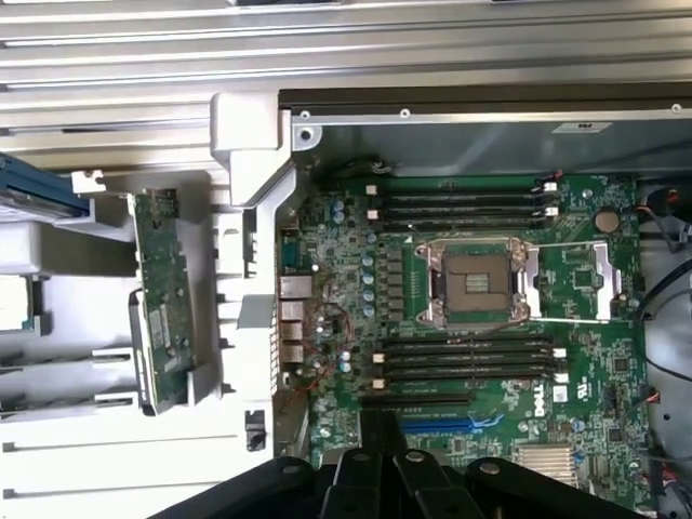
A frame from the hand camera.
[request] please estimate depth for the open computer case located at (260, 142)
Reply in plain English.
[reply] About 21.1 centimetres from the camera.
[request] Say how far point (681, 335) is from the narrow green circuit board located at (162, 271). Reply in plain English.
[reply] Just about 43.8 centimetres.
[request] The pale slatted worktop located at (109, 65) is less than 20 centimetres from camera, true?
[reply] No
[request] Hey, which is nearer the camera, the narrow green circuit board located at (162, 271) or the green motherboard located at (584, 271)? Reply in plain English.
[reply] The closer one is the narrow green circuit board.
[request] Of the two, point (414, 474) and the bare processor socket located at (476, 283), which is closest to the camera? Reply in plain English.
[reply] The nearer one is point (414, 474).
[request] Estimate the true distance between the open computer case located at (260, 142) and the bare processor socket located at (476, 283). Reply in plain English.
[reply] The distance is about 22.7 centimetres.
